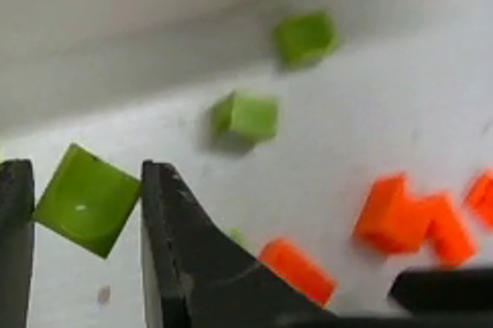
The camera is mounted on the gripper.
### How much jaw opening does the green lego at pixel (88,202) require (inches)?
0.6 inches

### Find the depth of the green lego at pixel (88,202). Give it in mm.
147 millimetres

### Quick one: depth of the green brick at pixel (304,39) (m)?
0.276 metres

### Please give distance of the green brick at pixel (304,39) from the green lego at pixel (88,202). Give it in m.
0.151 metres

